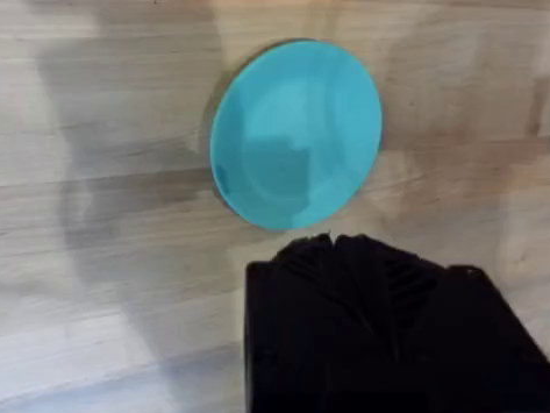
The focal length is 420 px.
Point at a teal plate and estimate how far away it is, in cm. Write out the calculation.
Pixel: (298, 118)
Opposite edges: (227, 203), (362, 68)
Size in the image = √((362 − 227)² + (203 − 68)²) = 191 px
Actual size ≈ 11.4 cm
Distance from the camera = focal length × actual size / size in the image = 420 × 11.4 / 191 = 25.1 cm
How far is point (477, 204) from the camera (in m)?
0.349
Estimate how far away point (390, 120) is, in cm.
28.5
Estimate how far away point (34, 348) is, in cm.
25.9
